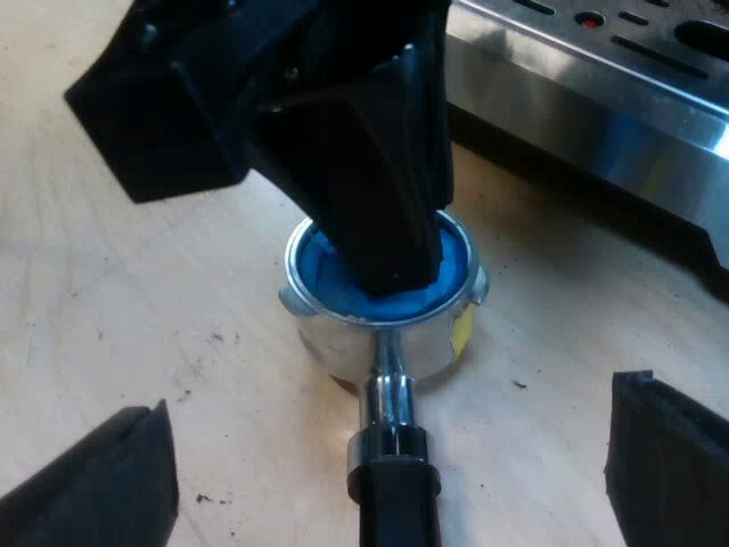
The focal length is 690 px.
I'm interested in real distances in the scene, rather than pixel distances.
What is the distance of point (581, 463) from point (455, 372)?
0.159 feet

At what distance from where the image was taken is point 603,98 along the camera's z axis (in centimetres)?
24.0

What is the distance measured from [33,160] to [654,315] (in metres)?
0.262

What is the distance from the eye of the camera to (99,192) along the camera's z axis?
292 mm

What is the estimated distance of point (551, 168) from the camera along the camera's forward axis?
0.293m

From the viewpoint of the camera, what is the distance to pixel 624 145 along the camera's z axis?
9.46 inches

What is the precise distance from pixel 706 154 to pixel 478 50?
89mm

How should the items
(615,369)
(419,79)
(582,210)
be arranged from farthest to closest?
(582,210) > (615,369) > (419,79)

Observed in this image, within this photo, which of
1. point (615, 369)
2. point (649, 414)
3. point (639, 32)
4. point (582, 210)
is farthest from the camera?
point (582, 210)

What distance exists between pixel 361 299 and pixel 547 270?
88 millimetres

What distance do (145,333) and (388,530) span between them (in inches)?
4.72

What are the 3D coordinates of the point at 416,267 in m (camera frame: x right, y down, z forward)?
(0.011, -0.005, 0.189)

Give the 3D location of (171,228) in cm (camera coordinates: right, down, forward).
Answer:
(-8.1, -2.3, 27.8)

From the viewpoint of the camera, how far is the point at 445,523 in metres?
0.203

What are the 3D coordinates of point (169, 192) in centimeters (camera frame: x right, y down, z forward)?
(-3.4, -1.6, 11.6)

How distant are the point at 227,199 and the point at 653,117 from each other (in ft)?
0.537

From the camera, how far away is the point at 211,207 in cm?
28.4

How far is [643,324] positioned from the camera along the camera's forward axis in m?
0.244

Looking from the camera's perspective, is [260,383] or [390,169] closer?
[390,169]

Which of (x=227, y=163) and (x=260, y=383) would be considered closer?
(x=227, y=163)

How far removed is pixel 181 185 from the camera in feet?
0.379

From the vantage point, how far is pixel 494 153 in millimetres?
300
